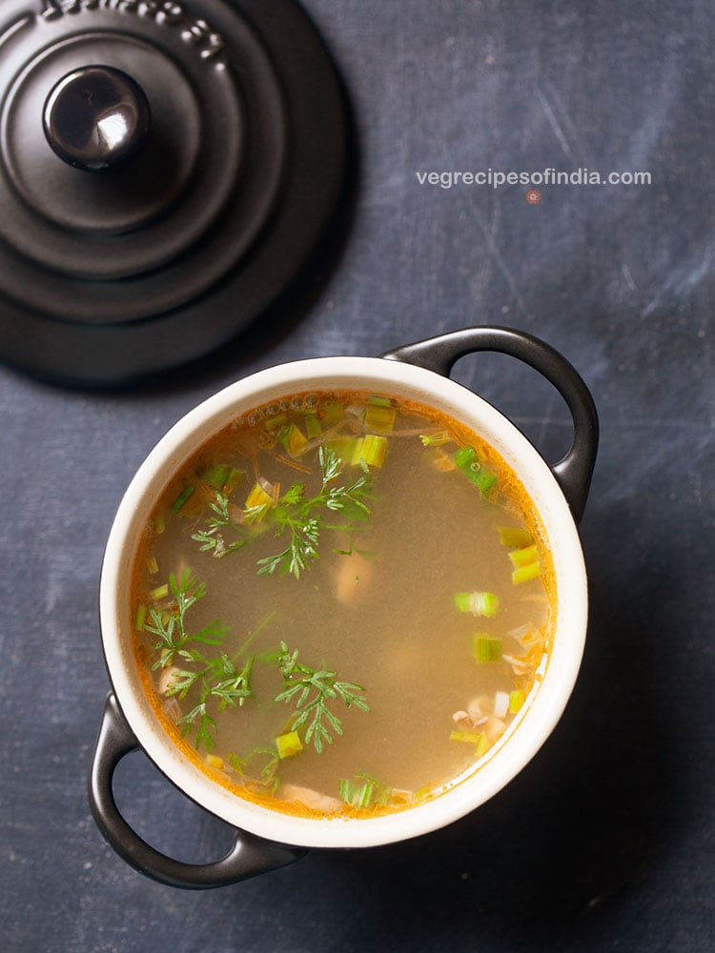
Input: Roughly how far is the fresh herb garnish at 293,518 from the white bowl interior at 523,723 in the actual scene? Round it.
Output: 7 centimetres
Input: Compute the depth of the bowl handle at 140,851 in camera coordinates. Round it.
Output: 32 centimetres
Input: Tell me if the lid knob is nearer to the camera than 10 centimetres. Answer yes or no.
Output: No
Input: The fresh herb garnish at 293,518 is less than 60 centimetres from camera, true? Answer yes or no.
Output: Yes
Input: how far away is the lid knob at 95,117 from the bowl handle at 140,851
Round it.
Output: 16 centimetres
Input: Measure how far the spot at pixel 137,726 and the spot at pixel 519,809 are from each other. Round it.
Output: 10 centimetres
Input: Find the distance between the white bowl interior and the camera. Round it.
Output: 33 centimetres
